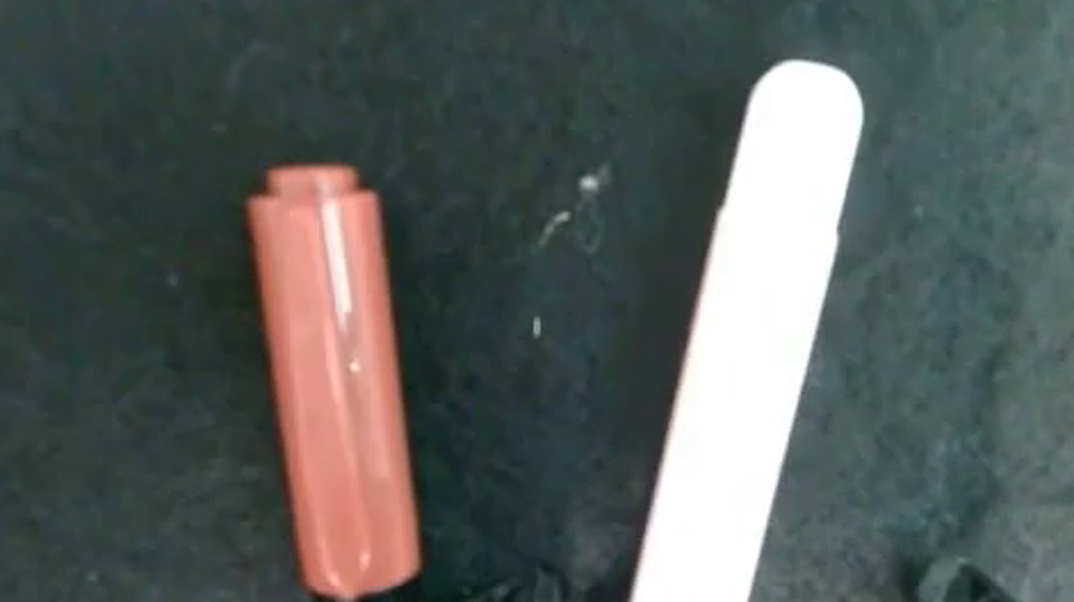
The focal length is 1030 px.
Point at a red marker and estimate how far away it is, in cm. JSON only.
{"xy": [336, 407], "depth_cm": 10.6}
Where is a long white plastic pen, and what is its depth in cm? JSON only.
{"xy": [730, 350], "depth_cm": 10.9}
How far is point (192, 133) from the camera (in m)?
0.105
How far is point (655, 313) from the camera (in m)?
0.116
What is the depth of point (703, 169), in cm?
11.3
